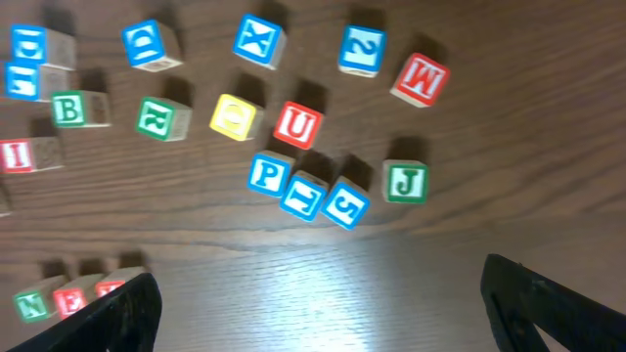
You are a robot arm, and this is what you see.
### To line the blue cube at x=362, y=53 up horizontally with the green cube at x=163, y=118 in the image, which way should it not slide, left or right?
right

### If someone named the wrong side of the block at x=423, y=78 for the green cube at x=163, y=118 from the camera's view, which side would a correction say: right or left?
left

